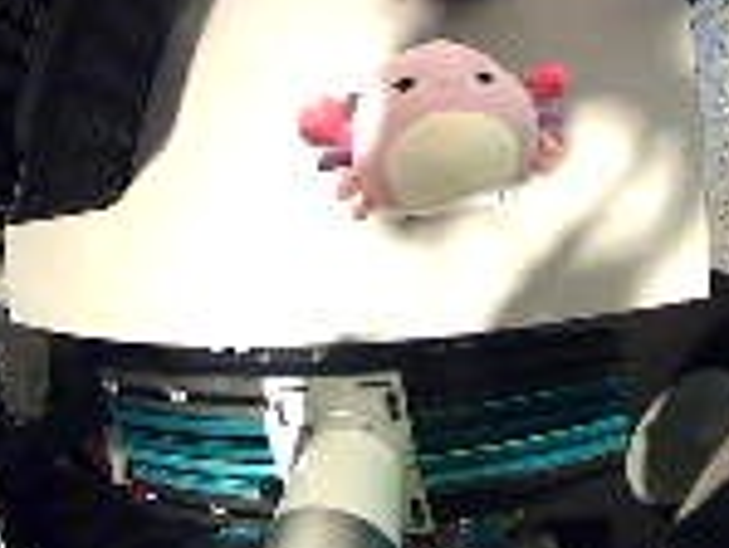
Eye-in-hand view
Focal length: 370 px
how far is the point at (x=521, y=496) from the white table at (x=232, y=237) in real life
~38.7 centimeters
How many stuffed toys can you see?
There is one stuffed toy.
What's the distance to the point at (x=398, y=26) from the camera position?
~27.8 centimeters
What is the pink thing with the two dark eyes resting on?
It is resting on a white surface that looks like a tabletop.
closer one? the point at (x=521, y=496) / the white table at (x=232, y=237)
The white table at (x=232, y=237)
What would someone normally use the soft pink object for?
Cuddling, playing or decoration
